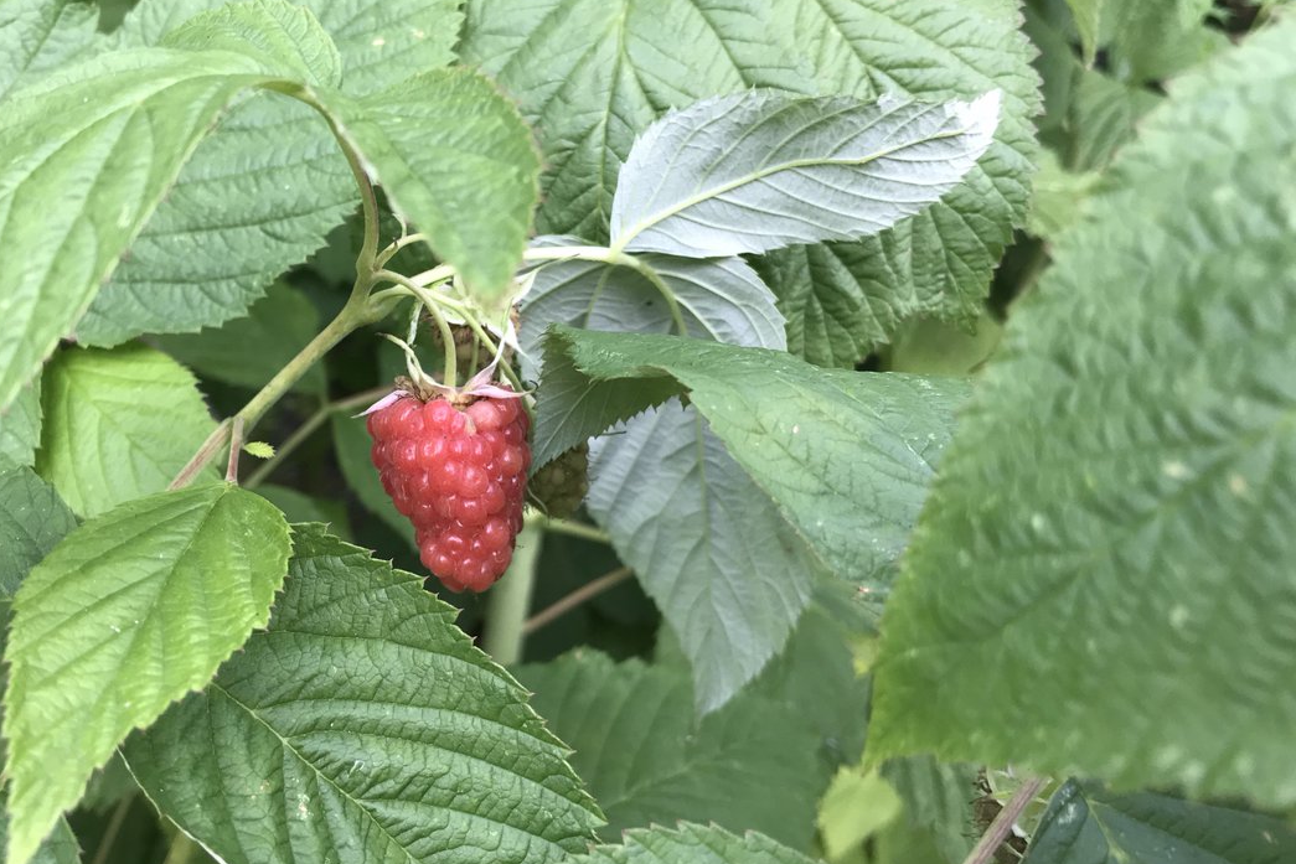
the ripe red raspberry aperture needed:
0.7 inches
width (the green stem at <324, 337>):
0.1 inches
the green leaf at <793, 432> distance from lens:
6.5 inches
